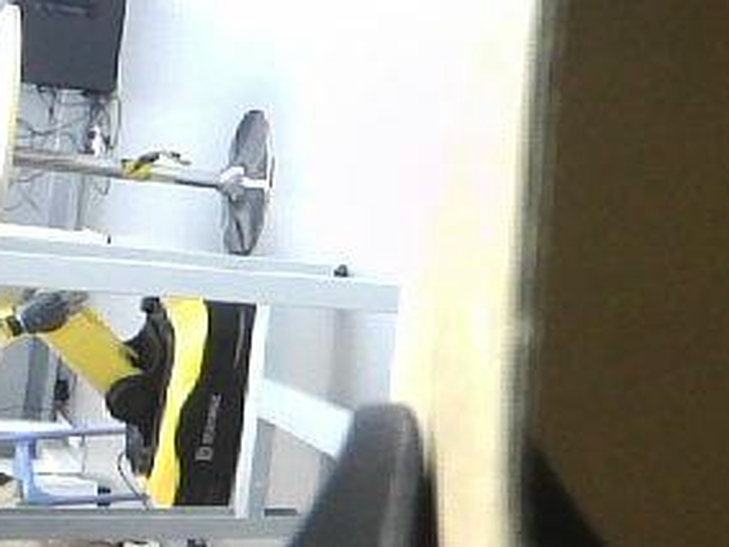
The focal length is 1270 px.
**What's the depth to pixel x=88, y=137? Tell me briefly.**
Its depth is about 531 cm.

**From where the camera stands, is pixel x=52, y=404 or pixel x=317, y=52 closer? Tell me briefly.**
Pixel x=317, y=52, by the look of it.

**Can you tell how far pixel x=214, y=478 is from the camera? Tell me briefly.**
Around 390 cm.

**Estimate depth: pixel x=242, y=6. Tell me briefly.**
Estimated at 424 cm.

